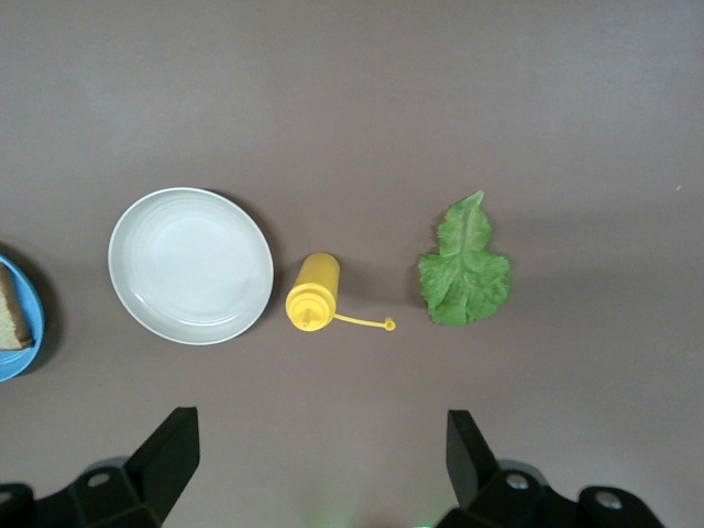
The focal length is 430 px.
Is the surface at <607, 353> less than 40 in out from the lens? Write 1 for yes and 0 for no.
1
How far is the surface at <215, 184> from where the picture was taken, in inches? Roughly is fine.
Somewhere near 20 in.
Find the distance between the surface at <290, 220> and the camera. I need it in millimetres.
523 mm or so.
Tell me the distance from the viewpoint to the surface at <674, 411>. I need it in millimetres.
I'd say 597 mm.
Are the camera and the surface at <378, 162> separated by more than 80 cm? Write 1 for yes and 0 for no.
0
